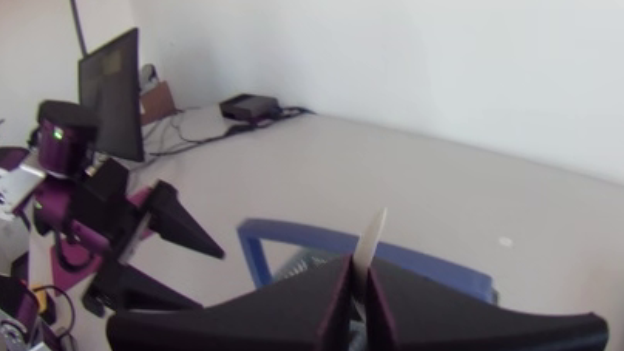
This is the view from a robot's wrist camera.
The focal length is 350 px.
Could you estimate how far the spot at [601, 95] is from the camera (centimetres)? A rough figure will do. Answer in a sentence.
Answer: Measured from the camera, the spot at [601, 95] is 48 centimetres away.
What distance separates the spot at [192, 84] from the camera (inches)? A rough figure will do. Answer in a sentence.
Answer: The spot at [192, 84] sits 74 inches from the camera.
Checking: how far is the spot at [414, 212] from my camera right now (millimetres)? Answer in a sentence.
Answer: In camera coordinates, the spot at [414, 212] has a depth of 594 millimetres.
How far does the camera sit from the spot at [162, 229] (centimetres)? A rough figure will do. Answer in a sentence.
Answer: The depth of the spot at [162, 229] is 34 centimetres.
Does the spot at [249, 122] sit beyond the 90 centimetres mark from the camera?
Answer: yes
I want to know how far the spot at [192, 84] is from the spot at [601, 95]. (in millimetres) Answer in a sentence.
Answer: From the spot at [192, 84] to the spot at [601, 95] it is 1905 millimetres.
